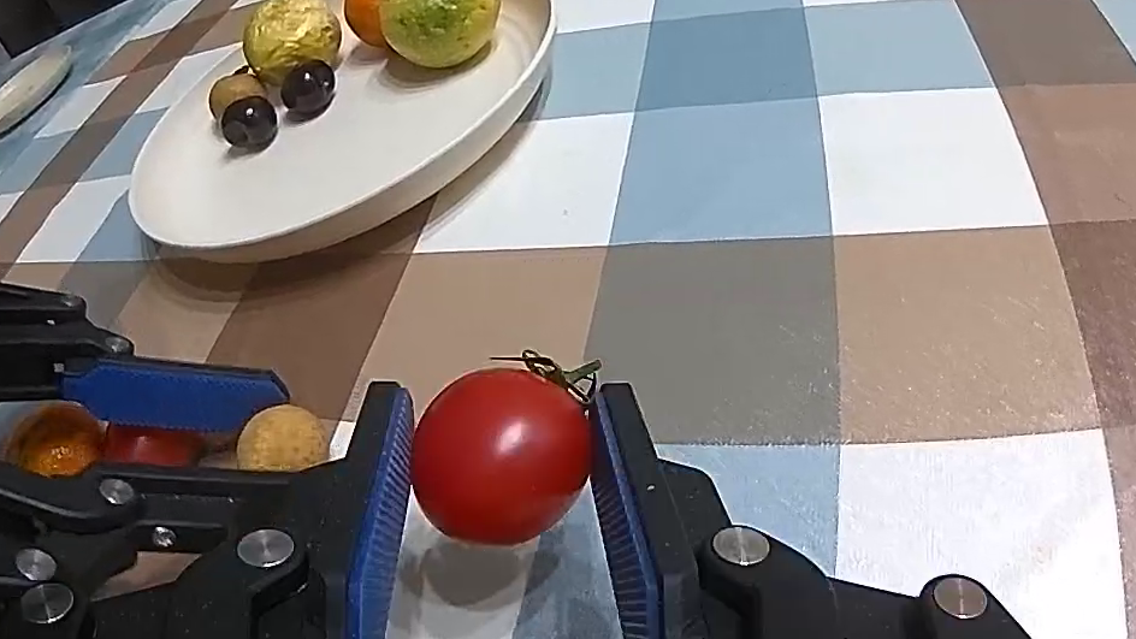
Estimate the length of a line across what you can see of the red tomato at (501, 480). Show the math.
True span ≈ 3.0 cm
Edges: (501, 367), (501, 544)
Apparent span = 544 - 367 = 177 px
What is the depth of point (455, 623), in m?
0.15
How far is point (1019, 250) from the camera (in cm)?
16.2
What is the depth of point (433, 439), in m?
0.12
